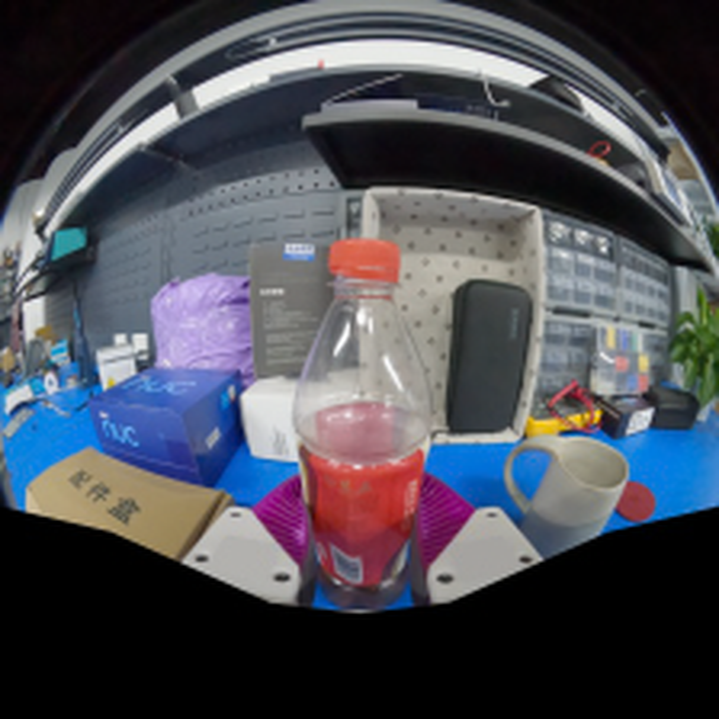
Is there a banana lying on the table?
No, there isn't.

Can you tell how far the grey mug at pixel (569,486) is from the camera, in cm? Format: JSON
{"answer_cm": 13.2}

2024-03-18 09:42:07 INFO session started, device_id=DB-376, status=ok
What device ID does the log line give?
DB-376

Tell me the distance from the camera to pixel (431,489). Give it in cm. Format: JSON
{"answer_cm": 11.6}

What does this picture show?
A gripper is positioned around a clear plastic bottle with a red label on a blue work surface, with boxes, a mug and storage drawers around it.

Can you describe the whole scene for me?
This is a wide, fisheye view of a cluttered workbench with a blue top, where a bottle stands between the fingers of a gripper. Several boxes and a purple bag-like item are on the left, while a mug, small storage drawers and a green plant are on the right. Dark shelves and a grey pegboard fill the background.

